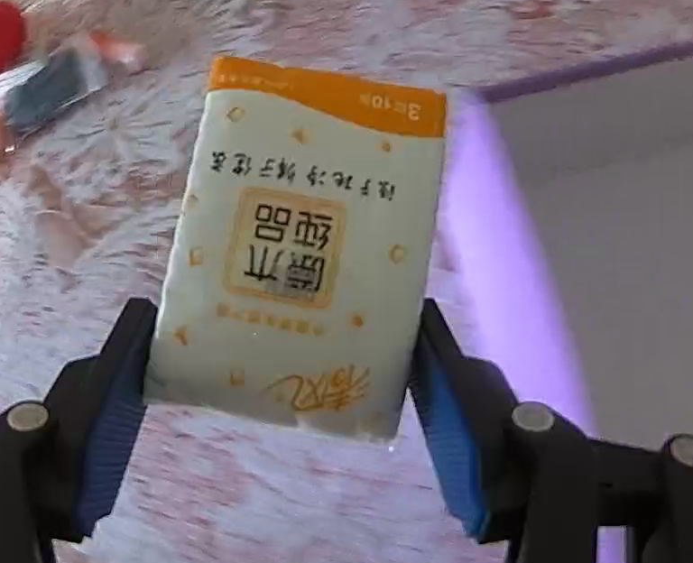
1. Identify whichever of the point at <394, 368> and the point at <87, 562> lies farther from the camera.
the point at <87, 562>
2. Identify whichever of the point at <687, 179> and the point at <198, 200> lies farther from the camera.
the point at <687, 179>
3. Identify whichever of the point at <608, 151> and the point at <244, 373> lies farther from the camera.
the point at <608, 151>
4. How far does the camera sit from the point at <285, 340>? Measure in centimeters.
10.0 centimetres
